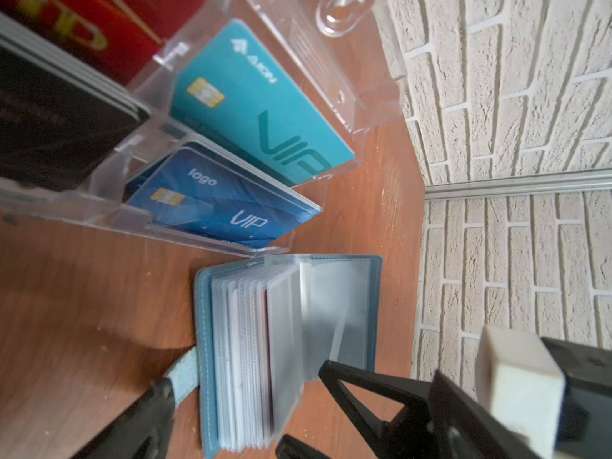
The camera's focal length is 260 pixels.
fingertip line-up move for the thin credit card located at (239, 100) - left by 23 millimetres and up by 88 millimetres
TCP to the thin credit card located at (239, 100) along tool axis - 48 millimetres
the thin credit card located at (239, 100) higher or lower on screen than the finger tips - higher
